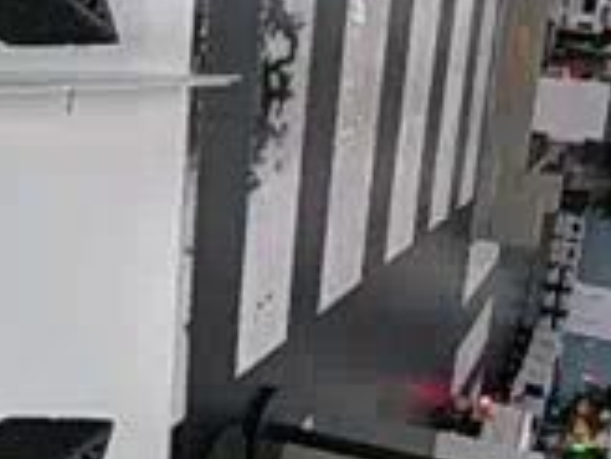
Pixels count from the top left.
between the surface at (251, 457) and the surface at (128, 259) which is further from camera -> surface at (251, 457)
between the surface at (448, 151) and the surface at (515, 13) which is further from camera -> surface at (515, 13)
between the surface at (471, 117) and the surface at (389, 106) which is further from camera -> surface at (471, 117)
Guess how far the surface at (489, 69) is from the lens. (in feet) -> 20.2
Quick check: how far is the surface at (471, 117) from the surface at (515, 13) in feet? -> 4.8
